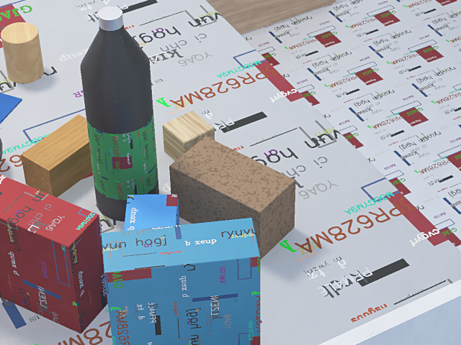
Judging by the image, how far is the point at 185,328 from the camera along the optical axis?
1.356 metres

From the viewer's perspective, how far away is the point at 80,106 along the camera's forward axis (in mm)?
1840

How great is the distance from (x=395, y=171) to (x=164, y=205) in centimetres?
121.5

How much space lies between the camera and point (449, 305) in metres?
1.371

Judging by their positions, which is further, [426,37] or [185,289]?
[426,37]

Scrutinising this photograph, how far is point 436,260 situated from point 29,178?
1.876ft

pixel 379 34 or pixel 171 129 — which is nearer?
pixel 171 129

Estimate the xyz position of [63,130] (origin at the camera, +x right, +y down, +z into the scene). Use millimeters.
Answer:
(-236, -60, 1711)

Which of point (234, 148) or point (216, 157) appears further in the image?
point (234, 148)

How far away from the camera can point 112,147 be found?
5.123 feet

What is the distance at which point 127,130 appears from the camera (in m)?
1.544

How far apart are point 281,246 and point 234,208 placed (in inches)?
3.68

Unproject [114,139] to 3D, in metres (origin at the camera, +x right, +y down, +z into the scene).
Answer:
(-0.149, -0.042, 1.552)

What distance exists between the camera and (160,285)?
1305 millimetres

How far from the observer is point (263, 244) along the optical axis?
1.578 metres

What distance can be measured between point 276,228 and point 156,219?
164mm

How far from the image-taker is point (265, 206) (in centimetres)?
153.8

